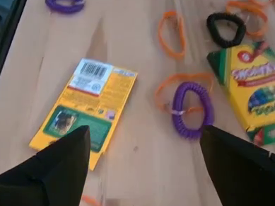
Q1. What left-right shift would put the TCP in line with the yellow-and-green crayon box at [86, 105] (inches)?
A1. 2.2 in left.

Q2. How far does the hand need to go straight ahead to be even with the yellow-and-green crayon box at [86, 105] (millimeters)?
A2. Approximately 124 mm.

